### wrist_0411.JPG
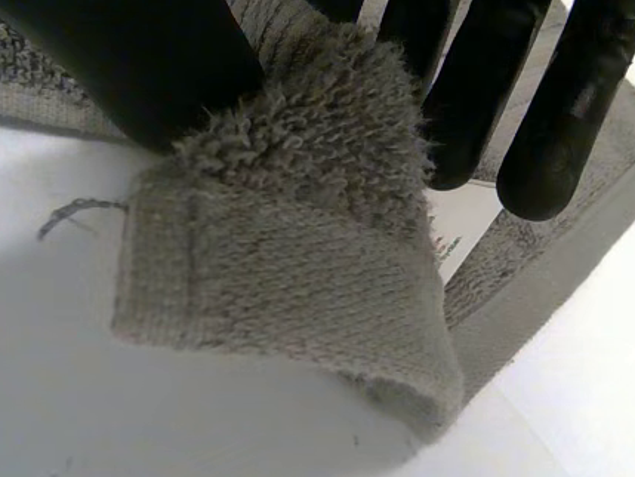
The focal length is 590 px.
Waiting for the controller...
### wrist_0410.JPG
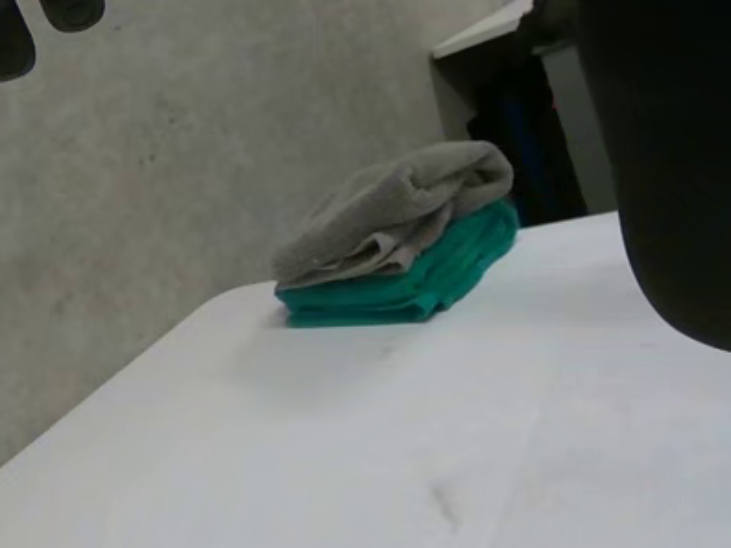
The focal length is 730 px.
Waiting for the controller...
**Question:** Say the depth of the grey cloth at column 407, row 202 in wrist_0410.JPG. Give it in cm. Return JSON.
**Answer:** {"estimate_cm": 60.4}

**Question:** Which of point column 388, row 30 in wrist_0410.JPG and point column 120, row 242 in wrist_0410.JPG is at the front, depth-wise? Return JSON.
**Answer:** {"estimate": "point column 120, row 242 in wrist_0410.JPG"}

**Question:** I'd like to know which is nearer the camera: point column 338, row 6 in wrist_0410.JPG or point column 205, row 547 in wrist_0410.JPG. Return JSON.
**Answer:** {"estimate": "point column 205, row 547 in wrist_0410.JPG"}

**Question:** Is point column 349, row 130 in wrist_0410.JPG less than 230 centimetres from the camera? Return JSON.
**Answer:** {"estimate": true}

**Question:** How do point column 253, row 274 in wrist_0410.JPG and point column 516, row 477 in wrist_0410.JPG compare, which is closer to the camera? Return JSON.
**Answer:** {"estimate": "point column 516, row 477 in wrist_0410.JPG"}

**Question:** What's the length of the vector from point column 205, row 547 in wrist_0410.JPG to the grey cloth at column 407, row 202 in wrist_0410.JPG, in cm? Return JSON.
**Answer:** {"estimate_cm": 30.6}

